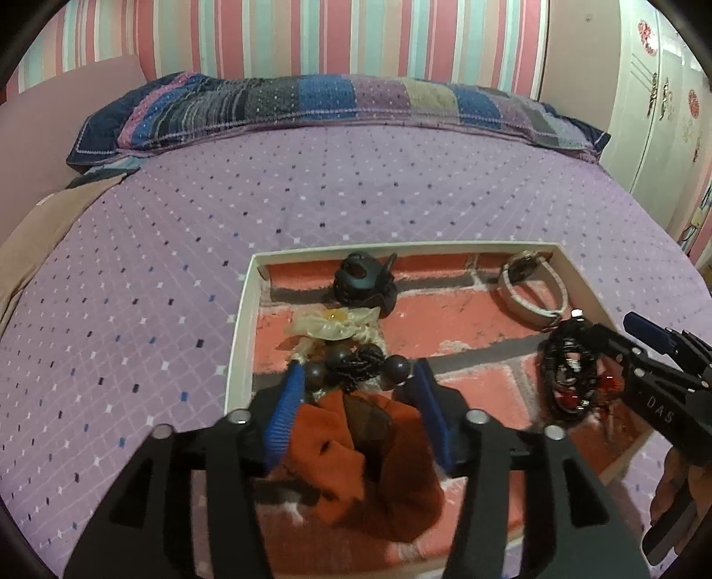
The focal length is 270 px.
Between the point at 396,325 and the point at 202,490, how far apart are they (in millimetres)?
192

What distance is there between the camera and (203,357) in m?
0.193

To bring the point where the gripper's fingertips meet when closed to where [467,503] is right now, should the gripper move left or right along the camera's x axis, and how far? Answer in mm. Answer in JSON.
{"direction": "right", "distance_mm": 25}

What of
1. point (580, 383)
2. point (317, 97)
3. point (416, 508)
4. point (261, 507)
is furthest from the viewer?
point (317, 97)

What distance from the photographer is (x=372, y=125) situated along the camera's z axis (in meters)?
0.672

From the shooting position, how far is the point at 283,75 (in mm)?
1017

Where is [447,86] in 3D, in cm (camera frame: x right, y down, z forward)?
(31.2, -70.8, 71.0)

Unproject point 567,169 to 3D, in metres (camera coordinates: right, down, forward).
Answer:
(0.661, -0.383, 0.606)

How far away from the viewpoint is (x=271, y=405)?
0.268 feet

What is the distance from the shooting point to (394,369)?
0.161 m

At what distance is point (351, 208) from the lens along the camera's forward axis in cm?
33.9

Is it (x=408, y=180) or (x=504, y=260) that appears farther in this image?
(x=408, y=180)

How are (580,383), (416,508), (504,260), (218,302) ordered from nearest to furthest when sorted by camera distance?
(416,508), (580,383), (218,302), (504,260)

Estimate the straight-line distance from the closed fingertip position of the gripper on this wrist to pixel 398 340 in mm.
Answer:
84

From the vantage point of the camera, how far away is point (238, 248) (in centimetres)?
28.8

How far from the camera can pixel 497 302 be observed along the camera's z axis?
0.237m

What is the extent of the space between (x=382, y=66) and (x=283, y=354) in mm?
1444

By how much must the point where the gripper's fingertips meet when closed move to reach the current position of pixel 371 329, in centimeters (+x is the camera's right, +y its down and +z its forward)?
(1.0, -0.9, 5.5)

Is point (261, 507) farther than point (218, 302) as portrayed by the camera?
No

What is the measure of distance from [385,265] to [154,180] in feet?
1.941

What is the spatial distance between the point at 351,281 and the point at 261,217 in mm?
193

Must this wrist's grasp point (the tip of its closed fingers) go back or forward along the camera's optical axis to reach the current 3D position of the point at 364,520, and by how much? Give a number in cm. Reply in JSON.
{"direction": "back", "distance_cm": 3.2}

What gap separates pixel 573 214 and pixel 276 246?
522mm

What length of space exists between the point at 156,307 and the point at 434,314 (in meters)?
0.269

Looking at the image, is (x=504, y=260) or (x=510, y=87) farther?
(x=510, y=87)

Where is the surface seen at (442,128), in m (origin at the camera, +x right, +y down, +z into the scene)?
(0.261, -0.493, 0.695)

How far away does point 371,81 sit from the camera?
0.667 m
